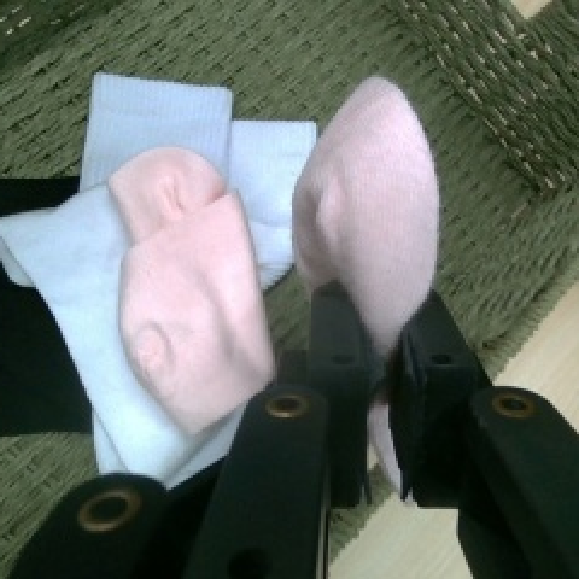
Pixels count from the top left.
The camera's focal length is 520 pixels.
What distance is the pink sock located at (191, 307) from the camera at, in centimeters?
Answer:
~21.9 cm
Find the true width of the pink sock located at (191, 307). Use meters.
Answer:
~0.057 m
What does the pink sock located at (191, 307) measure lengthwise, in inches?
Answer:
~4.7 in
